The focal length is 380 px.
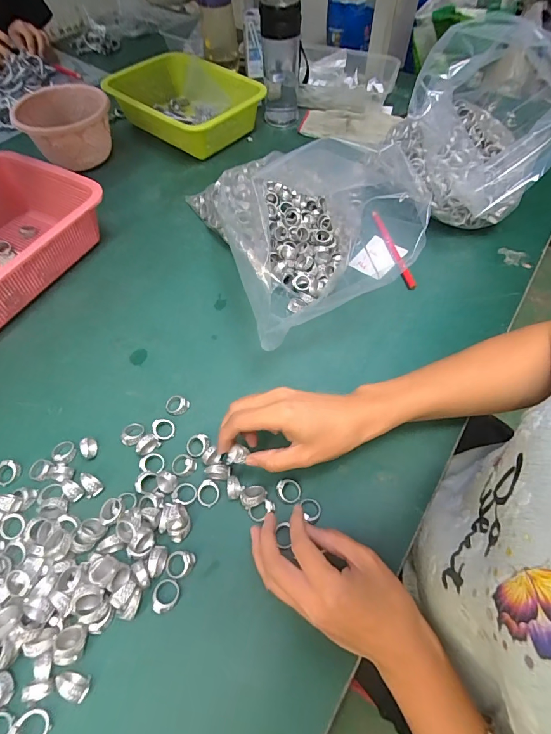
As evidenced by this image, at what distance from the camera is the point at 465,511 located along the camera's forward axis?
0.323 meters

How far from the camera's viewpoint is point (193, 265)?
53.1 centimetres

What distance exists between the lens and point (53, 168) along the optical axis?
0.529 metres

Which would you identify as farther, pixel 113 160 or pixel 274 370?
pixel 113 160

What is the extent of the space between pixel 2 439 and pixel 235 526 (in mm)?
264

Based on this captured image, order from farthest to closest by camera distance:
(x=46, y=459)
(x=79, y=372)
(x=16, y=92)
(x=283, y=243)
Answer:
(x=16, y=92), (x=283, y=243), (x=79, y=372), (x=46, y=459)

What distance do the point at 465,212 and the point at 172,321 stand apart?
43.0 cm

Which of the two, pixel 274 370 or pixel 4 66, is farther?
pixel 4 66

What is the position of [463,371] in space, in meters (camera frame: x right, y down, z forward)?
(0.170, 0.003, 0.343)

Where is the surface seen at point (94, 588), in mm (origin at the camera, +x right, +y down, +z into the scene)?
(-141, 171, 308)

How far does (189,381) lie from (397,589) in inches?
10.86

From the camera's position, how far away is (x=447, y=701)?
26.4 cm

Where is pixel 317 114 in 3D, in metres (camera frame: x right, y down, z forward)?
(0.081, -0.490, 0.704)

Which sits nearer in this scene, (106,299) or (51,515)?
(51,515)

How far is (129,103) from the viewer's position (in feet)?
2.144

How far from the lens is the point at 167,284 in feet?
1.710

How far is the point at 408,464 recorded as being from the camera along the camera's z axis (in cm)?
37.4

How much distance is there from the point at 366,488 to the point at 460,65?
1.552 feet

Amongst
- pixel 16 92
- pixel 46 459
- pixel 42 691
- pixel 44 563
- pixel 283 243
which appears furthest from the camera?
pixel 16 92

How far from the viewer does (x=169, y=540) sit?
0.345m

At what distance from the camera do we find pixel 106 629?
317 mm

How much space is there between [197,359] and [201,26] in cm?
81.2

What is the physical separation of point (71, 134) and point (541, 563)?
30.38 inches
